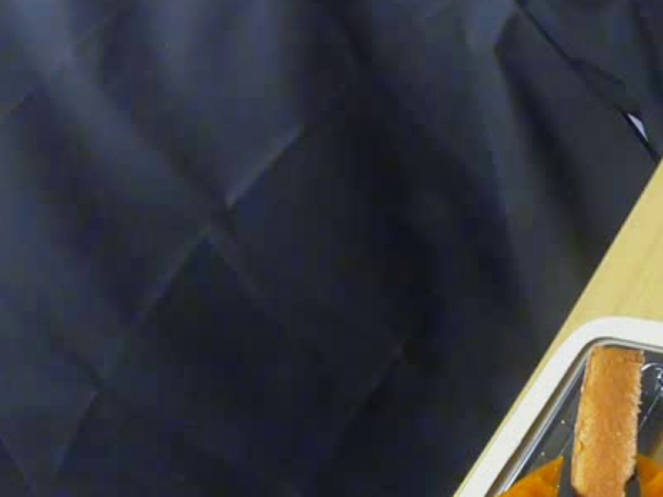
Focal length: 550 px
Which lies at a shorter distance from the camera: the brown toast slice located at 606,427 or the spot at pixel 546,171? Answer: The brown toast slice located at 606,427, it seems.
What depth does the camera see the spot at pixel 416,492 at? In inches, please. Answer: Approximately 35.9 inches.
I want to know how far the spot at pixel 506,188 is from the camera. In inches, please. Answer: The spot at pixel 506,188 sits about 37.8 inches away.
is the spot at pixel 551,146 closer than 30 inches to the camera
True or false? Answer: False.
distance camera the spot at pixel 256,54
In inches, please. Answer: That's 33.1 inches.
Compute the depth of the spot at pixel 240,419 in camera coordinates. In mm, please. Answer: About 833 millimetres.
